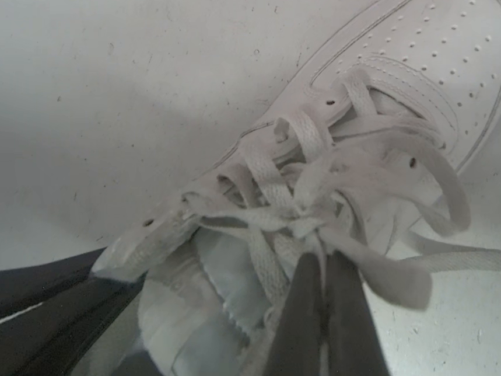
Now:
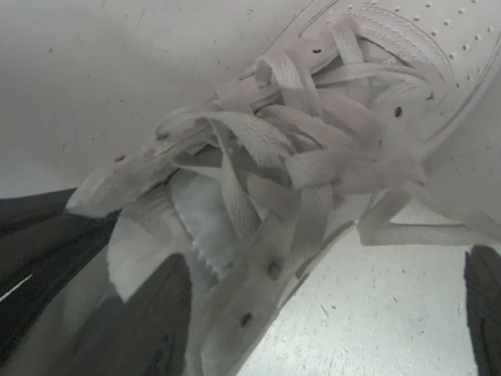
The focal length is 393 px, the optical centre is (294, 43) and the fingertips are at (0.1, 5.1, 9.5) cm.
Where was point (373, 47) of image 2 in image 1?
[385, 98]
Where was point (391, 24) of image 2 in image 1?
[400, 74]
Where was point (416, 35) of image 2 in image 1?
[425, 85]
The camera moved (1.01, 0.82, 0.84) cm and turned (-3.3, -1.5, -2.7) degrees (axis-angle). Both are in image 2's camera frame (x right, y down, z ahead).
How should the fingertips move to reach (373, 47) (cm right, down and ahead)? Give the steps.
Match in image 1: (385, 98)
Lens distortion: small, but non-square pixels can throw off triangulation
Estimated depth ≈ 16.8 cm
Right of the camera = (x - centre x) × depth / focal length = (373 - 294) × 16.8 / 393 = 3.4 cm
Down from the camera = (y - centre y) × depth / focal length = (47 - 43) × 16.8 / 393 = 0.2 cm
From the fingertips = (right, down, depth) - fingertips = (3.4, 0.2, 16.8) - (0.1, 5.1, 9.5) = (3.3, -4.9, 7.3) cm
Would the fingertips close on that exact spot? no
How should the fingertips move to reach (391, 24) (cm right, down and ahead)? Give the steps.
Match in image 1: (400, 74)
Lens distortion: small, but non-square pixels can throw off triangulation
Estimated depth ≈ 17.1 cm
Right of the camera = (x - centre x) × depth / focal length = (391 - 294) × 17.1 / 393 = 4.2 cm
Down from the camera = (y - centre y) × depth / focal length = (24 - 43) × 17.1 / 393 = -0.8 cm
From the fingertips = (right, down, depth) - fingertips = (4.2, -0.8, 17.1) - (0.1, 5.1, 9.5) = (4.1, -5.9, 7.6) cm
Would the fingertips close on that exact spot? no
